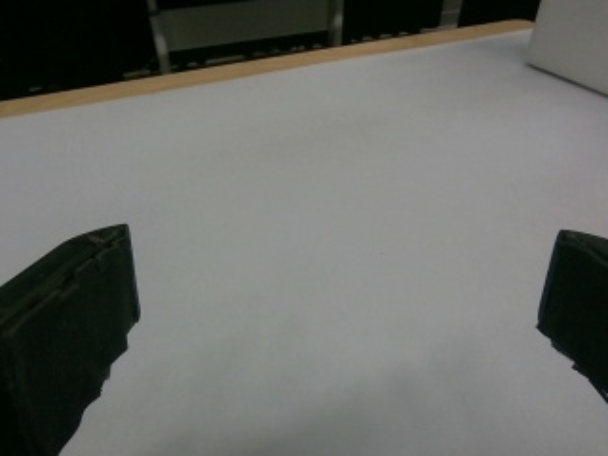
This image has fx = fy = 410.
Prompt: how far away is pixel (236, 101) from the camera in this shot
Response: Pixel (236, 101) sits about 37.6 cm away.

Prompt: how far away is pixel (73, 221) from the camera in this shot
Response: Pixel (73, 221) sits about 24.8 cm away.

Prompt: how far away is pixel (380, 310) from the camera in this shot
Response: Pixel (380, 310) sits about 19.9 cm away.

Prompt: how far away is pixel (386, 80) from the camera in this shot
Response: Pixel (386, 80) sits about 41.5 cm away.

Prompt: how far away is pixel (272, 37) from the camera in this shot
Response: Pixel (272, 37) sits about 175.1 cm away.

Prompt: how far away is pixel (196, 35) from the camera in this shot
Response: Pixel (196, 35) sits about 162.0 cm away.

